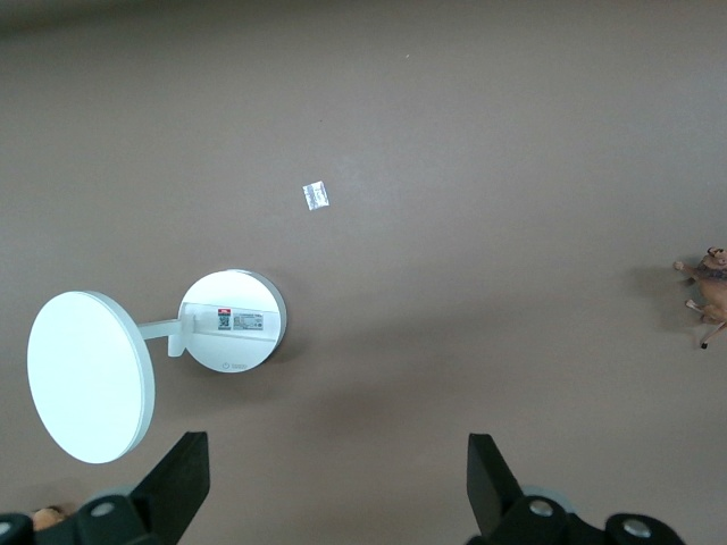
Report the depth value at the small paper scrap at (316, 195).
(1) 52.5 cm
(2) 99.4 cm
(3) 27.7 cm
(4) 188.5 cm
(1) 52.5 cm
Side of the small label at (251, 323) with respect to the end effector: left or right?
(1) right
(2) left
(2) left
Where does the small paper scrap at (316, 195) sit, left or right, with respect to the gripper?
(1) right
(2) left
(2) left
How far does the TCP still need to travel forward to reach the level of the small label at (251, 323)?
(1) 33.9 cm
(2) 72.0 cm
(1) 33.9 cm
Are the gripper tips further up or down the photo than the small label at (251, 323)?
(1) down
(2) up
(1) down
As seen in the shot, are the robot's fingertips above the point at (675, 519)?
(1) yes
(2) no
(1) yes
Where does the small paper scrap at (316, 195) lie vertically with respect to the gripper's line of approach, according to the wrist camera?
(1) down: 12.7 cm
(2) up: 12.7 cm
(2) up: 12.7 cm
